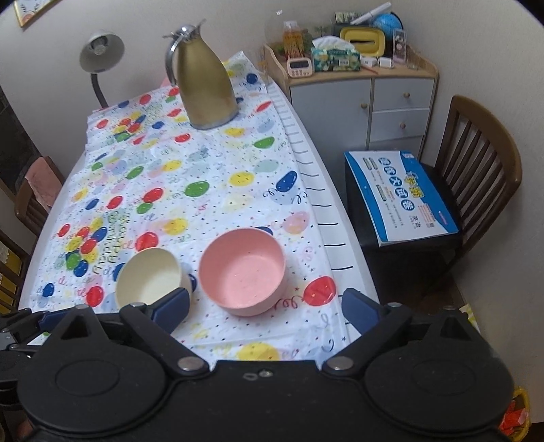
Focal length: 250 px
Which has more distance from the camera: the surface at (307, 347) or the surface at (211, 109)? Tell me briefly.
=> The surface at (211, 109), it's more distant.
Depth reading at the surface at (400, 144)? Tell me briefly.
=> 91 cm or so.
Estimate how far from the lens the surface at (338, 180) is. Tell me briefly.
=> I'd say 101 cm.
